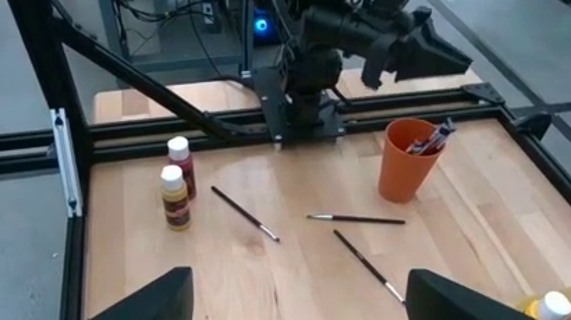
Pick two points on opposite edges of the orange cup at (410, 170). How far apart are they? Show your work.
Actual size: about 12.1 cm
Opposite edges: (405, 202), (418, 120)
Apparent size = sqrt((418 - 405)^2 + (202 - 120)^2) = 83 px
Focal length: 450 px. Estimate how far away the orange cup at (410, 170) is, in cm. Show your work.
Depth = focal length * actual size / apparent size = 450 * 12.1 / 83 = 65.6 cm
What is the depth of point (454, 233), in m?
0.647
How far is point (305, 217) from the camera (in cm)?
65.6
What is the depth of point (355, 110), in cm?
80.3
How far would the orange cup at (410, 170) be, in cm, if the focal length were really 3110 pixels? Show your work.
Depth = focal length * actual size / apparent size = 3110 * 12.1 / 83 = 453.4 cm
